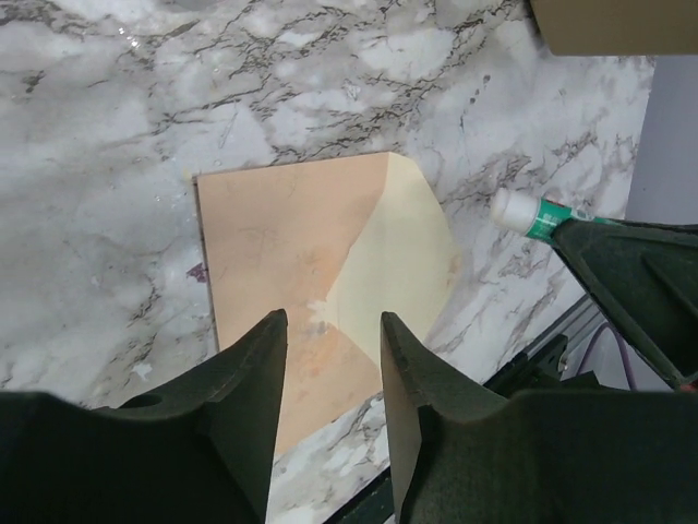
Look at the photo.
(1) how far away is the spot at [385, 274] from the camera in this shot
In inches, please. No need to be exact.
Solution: 11 inches.
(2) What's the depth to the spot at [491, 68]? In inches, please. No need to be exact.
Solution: 11 inches.
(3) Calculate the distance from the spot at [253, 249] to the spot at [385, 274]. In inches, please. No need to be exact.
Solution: 4 inches.
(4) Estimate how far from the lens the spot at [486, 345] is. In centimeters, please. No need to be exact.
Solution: 40 centimeters.
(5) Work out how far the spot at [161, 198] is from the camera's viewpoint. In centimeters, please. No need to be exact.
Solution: 16 centimeters.
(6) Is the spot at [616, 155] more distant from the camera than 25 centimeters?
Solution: Yes.
